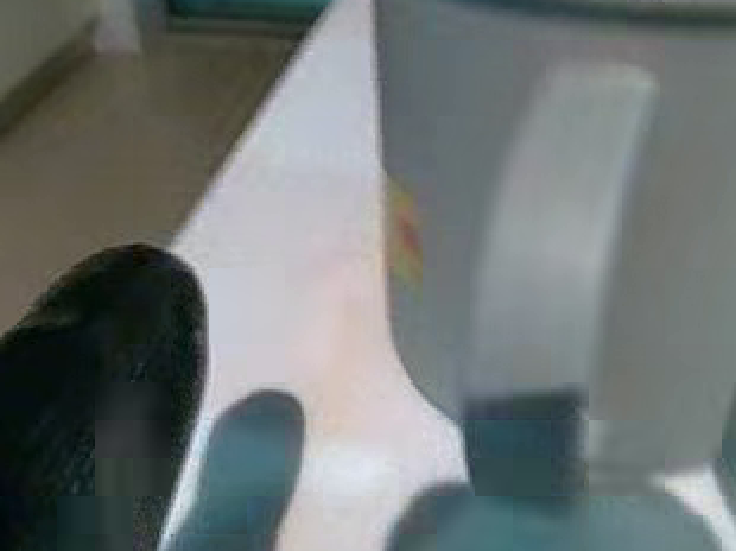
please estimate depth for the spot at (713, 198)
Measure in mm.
109 millimetres.

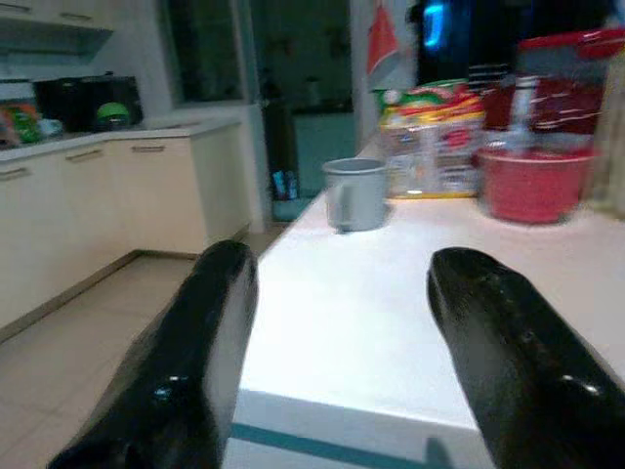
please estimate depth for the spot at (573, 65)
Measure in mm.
532 millimetres.

